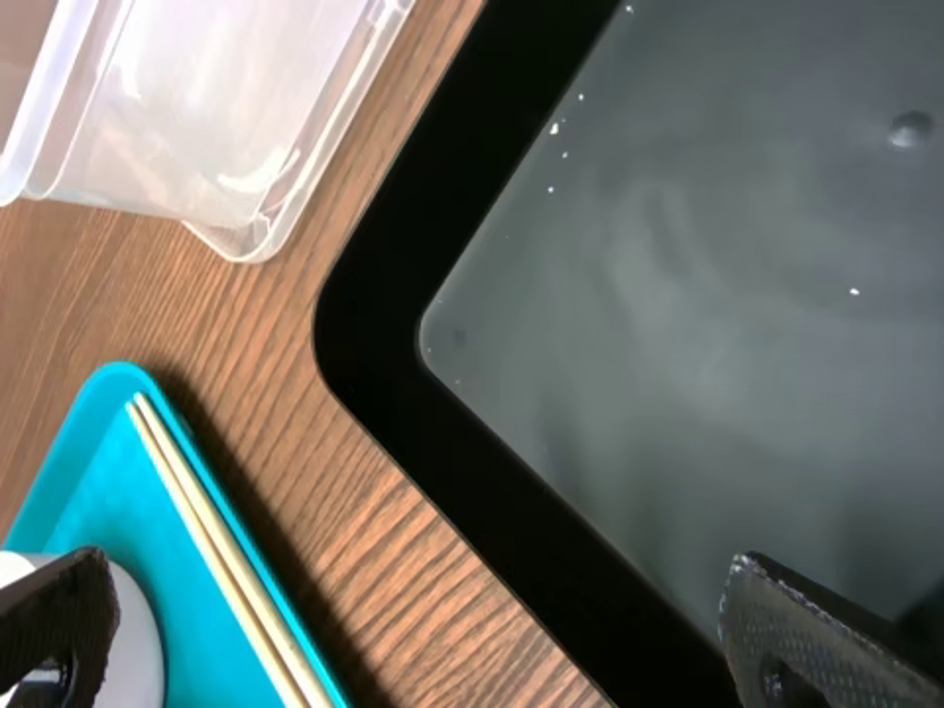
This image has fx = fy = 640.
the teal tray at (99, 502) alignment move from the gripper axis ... Left 16.7 centimeters, down 13.9 centimeters
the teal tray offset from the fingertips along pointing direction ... 19.7 centimeters
